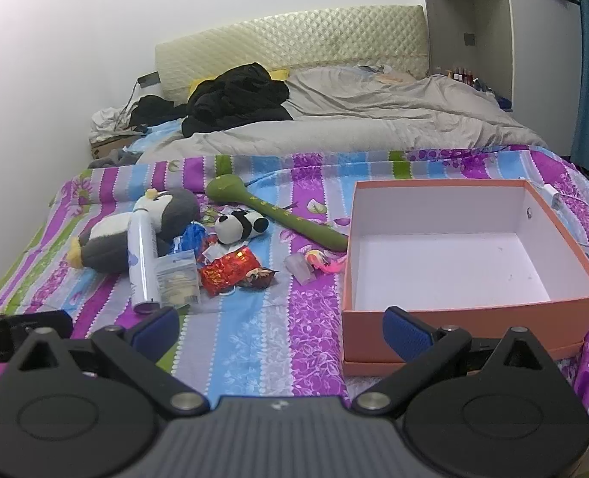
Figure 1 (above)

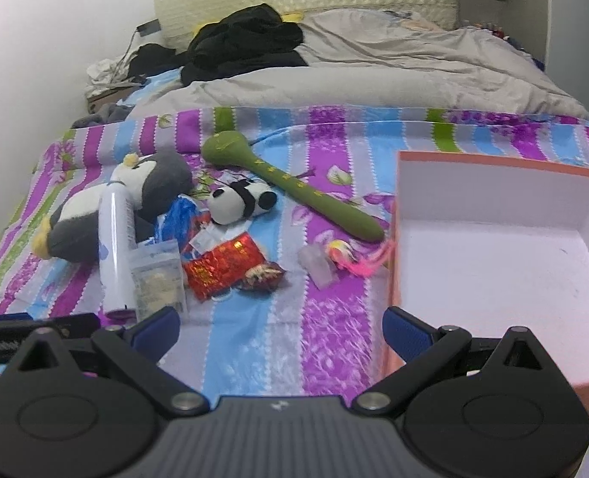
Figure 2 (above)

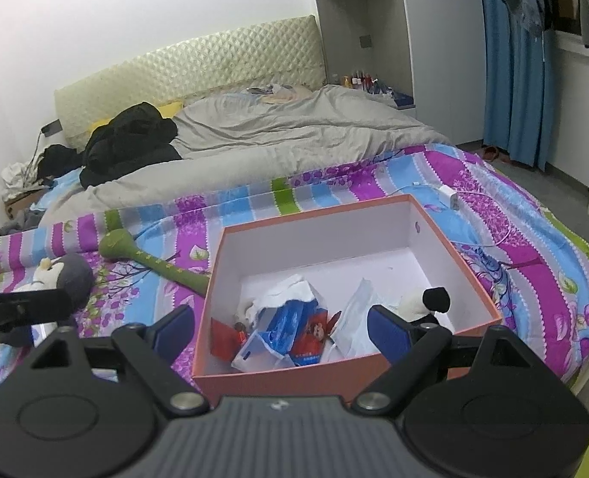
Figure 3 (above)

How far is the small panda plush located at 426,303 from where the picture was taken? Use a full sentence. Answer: The z-distance from the camera to the small panda plush located at 426,303 is 14.6 inches.
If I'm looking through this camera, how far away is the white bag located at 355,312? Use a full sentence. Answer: The distance between the lens and the white bag located at 355,312 is 18.1 inches.
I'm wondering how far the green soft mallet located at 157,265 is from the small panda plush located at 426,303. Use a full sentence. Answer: Going straight from the small panda plush located at 426,303 to the green soft mallet located at 157,265 covers 20.9 inches.
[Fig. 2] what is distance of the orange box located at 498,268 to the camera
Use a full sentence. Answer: The photo places the orange box located at 498,268 at a depth of 14.1 inches.
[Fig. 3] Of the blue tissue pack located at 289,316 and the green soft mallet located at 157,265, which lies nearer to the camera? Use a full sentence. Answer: Of the blue tissue pack located at 289,316 and the green soft mallet located at 157,265, the shallower in depth is the blue tissue pack.
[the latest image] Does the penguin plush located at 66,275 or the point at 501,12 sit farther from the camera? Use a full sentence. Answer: When the penguin plush located at 66,275 and the point at 501,12 are compared by camera distance, the farther is the point at 501,12.
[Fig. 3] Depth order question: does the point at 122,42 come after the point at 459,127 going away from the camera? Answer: No.
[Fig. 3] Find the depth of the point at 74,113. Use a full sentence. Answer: From the lens, the point at 74,113 is about 63.4 inches away.
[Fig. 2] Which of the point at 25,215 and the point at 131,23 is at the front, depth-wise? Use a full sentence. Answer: In the comparison between the point at 25,215 and the point at 131,23, the closer to the camera is the point at 25,215.
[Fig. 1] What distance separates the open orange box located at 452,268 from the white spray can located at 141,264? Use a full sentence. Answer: The 3D distance between the open orange box located at 452,268 and the white spray can located at 141,264 comes to 21.4 inches.
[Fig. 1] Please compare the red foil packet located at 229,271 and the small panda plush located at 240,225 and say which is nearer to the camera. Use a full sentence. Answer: In the comparison between the red foil packet located at 229,271 and the small panda plush located at 240,225, the closer to the camera is the red foil packet.
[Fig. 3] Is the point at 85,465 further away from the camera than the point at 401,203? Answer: No.
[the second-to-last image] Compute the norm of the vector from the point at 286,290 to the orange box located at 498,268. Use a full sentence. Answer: A string stretched from the point at 286,290 to the orange box located at 498,268 would measure 11.2 inches.
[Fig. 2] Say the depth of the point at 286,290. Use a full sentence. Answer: Looking through the camera, the point at 286,290 is about 15.6 inches away.
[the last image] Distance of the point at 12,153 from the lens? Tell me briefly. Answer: The point at 12,153 sits 61.8 inches from the camera.
